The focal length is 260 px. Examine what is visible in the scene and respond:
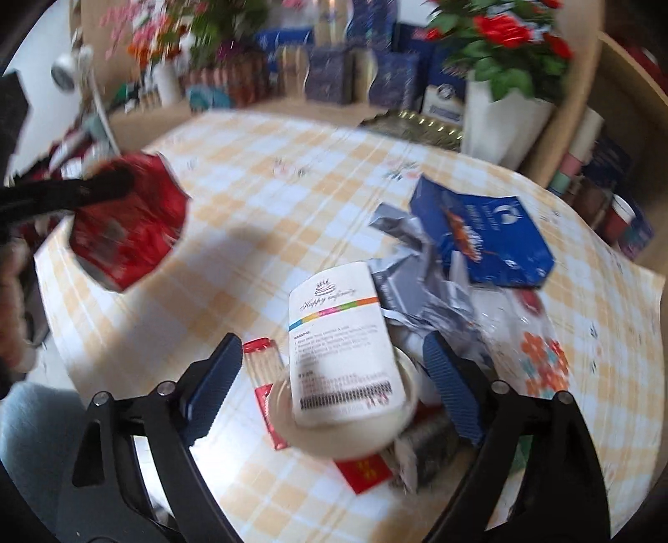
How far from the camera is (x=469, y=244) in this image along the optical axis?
227 millimetres

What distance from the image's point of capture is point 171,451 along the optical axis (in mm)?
41

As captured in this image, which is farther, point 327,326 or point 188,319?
point 188,319

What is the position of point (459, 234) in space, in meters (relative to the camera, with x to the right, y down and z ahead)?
(0.121, -0.032, 0.229)

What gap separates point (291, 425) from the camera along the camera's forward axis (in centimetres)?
12.5

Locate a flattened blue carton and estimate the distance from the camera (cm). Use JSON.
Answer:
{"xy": [485, 234], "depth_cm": 24.4}

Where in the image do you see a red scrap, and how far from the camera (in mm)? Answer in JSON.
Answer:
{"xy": [363, 469], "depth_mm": 119}

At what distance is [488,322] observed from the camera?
0.171 meters

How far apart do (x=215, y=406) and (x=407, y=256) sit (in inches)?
6.22

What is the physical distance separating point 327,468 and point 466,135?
1.756 feet

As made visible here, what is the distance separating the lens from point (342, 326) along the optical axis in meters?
0.151

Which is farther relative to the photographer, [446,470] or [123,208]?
[123,208]

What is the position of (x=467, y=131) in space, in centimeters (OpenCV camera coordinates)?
(25.1, -25.8, 39.0)

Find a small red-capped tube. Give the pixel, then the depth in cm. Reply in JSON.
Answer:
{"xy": [263, 376], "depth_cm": 17.6}

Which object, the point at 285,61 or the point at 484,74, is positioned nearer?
the point at 484,74

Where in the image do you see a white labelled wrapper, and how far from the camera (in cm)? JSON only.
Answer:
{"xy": [342, 341], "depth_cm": 14.2}

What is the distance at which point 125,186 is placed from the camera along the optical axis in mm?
125

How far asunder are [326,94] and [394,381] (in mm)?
685

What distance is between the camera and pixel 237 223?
268 millimetres

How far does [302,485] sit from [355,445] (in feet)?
0.228

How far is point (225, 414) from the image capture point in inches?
6.10
